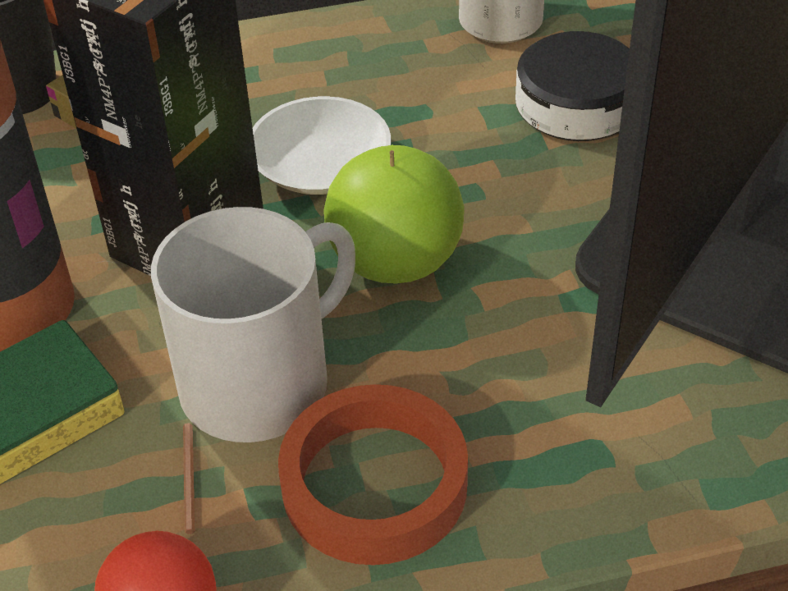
What's the depth to pixel (316, 376) in inches? Round it.
28in
Based on this photo, what's the distance between the can at (573, 85) and the bowl at (314, 140) in inches? Round it.
7in
When you look at this photo, can you tell me which of the two, pixel (107, 559) or the can at (573, 85), is positioned farther away from the camera that took it?
the can at (573, 85)
Is pixel (736, 223) at less than 70in from the camera?
yes
Would the bowl at (314, 140) be more than 80in from the camera in this shot?
no
Estimate how far from the lens pixel (701, 330) is. Give it in inches. Round it.
30in
How far is it from pixel (701, 330) over to pixel (122, 234) in inches? Round it.
14in
Give me the depth of pixel (131, 489). Give it in inches. Round it.
27in
